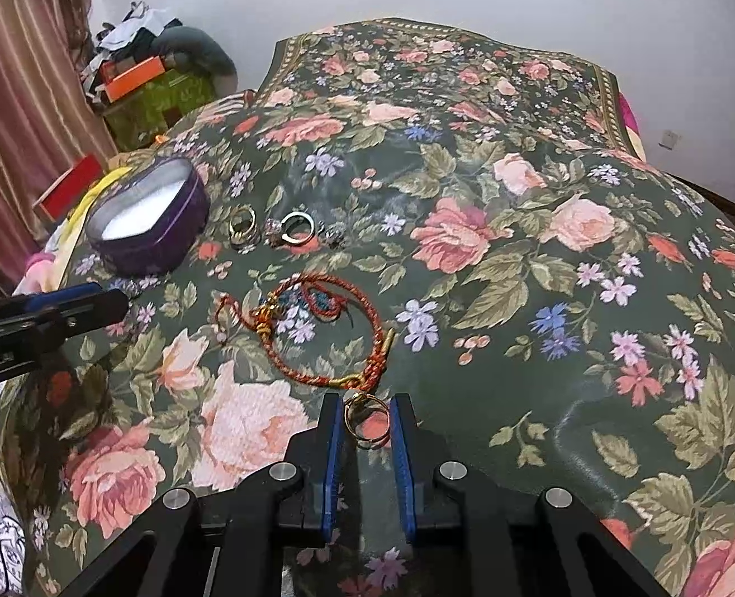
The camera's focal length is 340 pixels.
**Question:** Next: the surface at (560, 286) or the surface at (223, 96), which is closer to the camera? Answer in a sentence.
**Answer:** I'd say the surface at (560, 286).

**Question:** how far away is the surface at (63, 364) from the camera in this shot
Tell me briefly.
**Answer:** Estimated at 14.9 cm.

**Question:** How far back from the lens is the surface at (326, 123)? Tell me briefly.
**Answer:** 25.8 cm, roughly.

**Question:** Quick one: depth of the surface at (457, 94)? Tell me briefly.
**Answer:** Depth: 39.9 cm.

**Question:** How far off is the surface at (384, 430) from whoever took this picture? Tell me briefly.
**Answer:** Somewhere near 12.2 cm.

**Question:** Please tell me the depth of the surface at (150, 223) as seen from the camera. Tell me briefly.
**Answer:** Estimated at 19.5 cm.

**Question:** What's the as-the-crow-flies distance from the surface at (223, 96) to the surface at (457, 94)? Answer in a sentence.
**Answer:** It comes to 166.2 cm.

**Question:** What's the length of the vector from the surface at (326, 123) to the surface at (560, 286)? Answer in a sentence.
**Answer:** It comes to 22.3 cm.

